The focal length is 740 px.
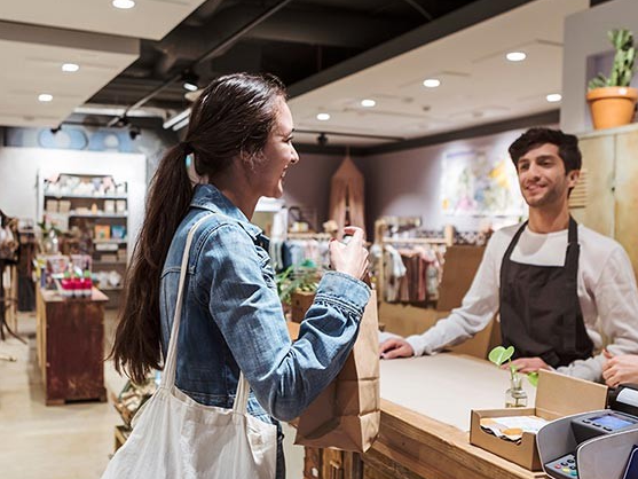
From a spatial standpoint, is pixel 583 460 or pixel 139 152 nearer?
pixel 583 460

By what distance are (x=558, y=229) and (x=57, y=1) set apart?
169 inches

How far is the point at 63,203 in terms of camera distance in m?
13.0

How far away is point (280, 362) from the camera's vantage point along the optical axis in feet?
4.30

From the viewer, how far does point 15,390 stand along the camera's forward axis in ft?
22.1

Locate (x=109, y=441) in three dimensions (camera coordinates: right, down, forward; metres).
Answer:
(-1.49, 1.44, 5.20)

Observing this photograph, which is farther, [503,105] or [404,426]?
[503,105]

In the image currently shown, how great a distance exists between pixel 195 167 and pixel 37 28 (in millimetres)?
5579

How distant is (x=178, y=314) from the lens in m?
1.40

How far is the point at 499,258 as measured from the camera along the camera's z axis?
9.60ft

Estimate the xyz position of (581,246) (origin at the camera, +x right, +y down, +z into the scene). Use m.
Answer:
(0.97, 0.03, 2.74)

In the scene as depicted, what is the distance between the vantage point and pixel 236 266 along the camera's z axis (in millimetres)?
1359

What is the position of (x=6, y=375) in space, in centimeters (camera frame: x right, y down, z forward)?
(-317, 137, 740)

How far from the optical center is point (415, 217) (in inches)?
520

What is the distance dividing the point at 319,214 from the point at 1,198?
582 cm

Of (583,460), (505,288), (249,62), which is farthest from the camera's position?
(249,62)

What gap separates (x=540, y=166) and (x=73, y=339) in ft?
15.5

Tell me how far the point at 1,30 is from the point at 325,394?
5.84m

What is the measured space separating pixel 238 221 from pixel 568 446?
0.77 meters

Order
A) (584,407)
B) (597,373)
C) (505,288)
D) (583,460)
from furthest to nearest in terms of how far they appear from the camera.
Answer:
1. (505,288)
2. (597,373)
3. (584,407)
4. (583,460)

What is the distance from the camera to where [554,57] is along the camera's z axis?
6.82 metres

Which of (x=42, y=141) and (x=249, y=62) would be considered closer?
(x=249, y=62)

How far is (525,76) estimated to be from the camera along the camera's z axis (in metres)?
7.67
